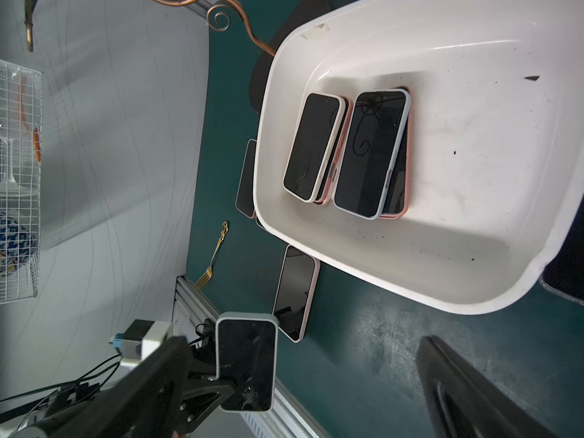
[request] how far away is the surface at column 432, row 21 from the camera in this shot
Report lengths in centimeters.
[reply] Somewhere near 27.9 cm.
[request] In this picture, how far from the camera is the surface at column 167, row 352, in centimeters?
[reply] The surface at column 167, row 352 sits about 8.8 cm away.
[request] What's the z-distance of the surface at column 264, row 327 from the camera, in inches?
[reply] Roughly 12.4 in.
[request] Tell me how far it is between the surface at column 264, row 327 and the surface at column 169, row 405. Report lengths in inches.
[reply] They're about 9.3 in apart.
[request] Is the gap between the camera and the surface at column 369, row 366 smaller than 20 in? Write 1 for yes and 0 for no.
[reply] 1
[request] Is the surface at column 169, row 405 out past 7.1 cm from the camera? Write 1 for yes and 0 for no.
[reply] 1
